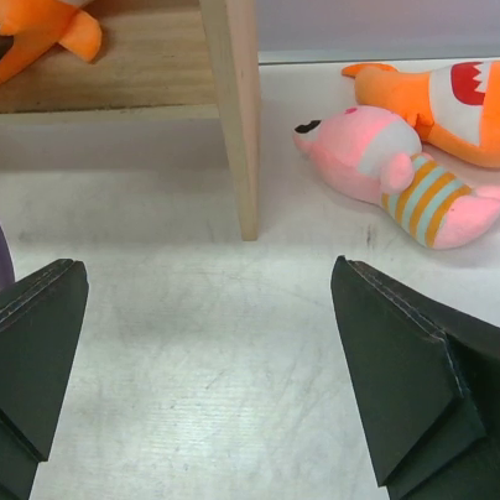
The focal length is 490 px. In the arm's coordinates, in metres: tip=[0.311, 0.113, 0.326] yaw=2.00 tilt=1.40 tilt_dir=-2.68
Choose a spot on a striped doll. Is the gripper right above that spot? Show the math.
Striped doll: pixel (364, 150)
Going straight down, the gripper lands at: (267, 408)
Error right in the image ≈ 0.108 m
Error up in the image ≈ 0.211 m
Image right, in the arm's axes = (cos(yaw), sin(yaw)) = (cos(2.00), sin(2.00)) = (-0.416, 0.909)
Image up, in the arm's axes = (-sin(yaw), cos(yaw)) = (-0.909, -0.416)
Move = error right × image right + error up × image up = 0.108 × (-0.416, 0.909) + 0.211 × (-0.909, -0.416) = (-0.237, 0.010) m
Goal = tip + move = (0.311, 0.113) + (-0.237, 0.010) = (0.074, 0.123) m
Distance to move = √((-0.237)² + 0.010²) = 0.237 m
Lined up (within 0.02 m)? 0.237 ≥ 0.02, so no
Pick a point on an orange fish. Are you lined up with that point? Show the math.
Orange fish: pixel (493, 113)
Going straight down, the gripper lands at: (267, 408)
Error right in the image ≈ 0.230 m
Error up in the image ≈ 0.240 m
Image right, in the arm's axes = (cos(yaw), sin(yaw)) = (cos(2.00), sin(2.00)) = (-0.416, 0.909)
Image up, in the arm's axes = (-sin(yaw), cos(yaw)) = (-0.909, -0.416)
Move = error right × image right + error up × image up = 0.230 × (-0.416, 0.909) + 0.240 × (-0.909, -0.416) = (-0.314, 0.109) m
Goal = tip + move = (0.311, 0.113) + (-0.314, 0.109) = (-0.003, 0.222) m
Distance to move = √((-0.314)² + 0.109²) = 0.332 m
Lined up (within 0.02 m)? 0.332 ≥ 0.02, so no
